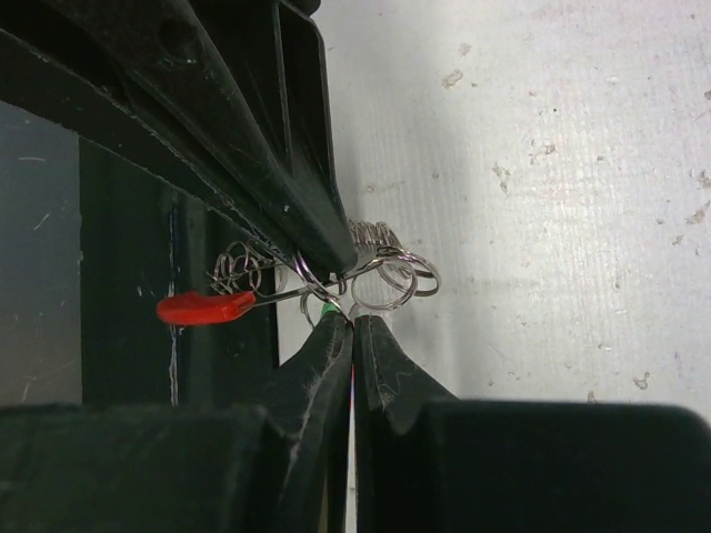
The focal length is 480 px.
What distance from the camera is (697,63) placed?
21.7cm

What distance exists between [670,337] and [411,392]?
0.18 metres

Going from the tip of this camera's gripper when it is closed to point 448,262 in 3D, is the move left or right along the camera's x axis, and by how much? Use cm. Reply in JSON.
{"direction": "right", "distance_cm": 4.8}

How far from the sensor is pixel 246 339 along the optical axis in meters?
0.28

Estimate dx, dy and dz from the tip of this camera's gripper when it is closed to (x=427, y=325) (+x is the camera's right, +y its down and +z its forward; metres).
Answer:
(0.037, 0.012, 0.095)

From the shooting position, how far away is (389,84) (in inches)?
10.31

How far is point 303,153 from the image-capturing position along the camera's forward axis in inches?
5.82

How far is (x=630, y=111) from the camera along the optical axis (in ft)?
0.74

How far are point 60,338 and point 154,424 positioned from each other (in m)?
0.33

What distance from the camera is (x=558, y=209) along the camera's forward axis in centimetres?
23.0

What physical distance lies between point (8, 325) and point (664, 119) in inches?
16.11

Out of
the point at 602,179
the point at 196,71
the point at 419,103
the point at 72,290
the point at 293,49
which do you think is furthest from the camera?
the point at 72,290

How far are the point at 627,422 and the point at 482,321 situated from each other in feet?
0.68

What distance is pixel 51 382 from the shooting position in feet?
1.02

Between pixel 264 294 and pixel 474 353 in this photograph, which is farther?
pixel 264 294

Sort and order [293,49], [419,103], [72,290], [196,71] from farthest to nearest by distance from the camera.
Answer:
[72,290] > [419,103] > [293,49] > [196,71]

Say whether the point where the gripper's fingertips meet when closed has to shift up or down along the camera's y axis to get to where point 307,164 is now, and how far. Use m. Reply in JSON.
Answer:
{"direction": "up", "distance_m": 0.049}

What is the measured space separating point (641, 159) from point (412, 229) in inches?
4.41

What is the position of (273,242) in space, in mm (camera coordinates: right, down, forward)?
(-23, -7, 140)

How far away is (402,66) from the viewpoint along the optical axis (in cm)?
26.0

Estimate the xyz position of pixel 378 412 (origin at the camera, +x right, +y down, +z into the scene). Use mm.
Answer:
(4, 23, 75)

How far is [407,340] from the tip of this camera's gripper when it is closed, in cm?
10.3

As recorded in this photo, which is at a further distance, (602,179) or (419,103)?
(419,103)

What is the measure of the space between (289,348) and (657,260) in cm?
18.7

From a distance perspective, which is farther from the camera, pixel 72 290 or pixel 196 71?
pixel 72 290

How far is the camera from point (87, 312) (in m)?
0.31

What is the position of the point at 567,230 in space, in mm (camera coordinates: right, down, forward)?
(101, -17, 228)
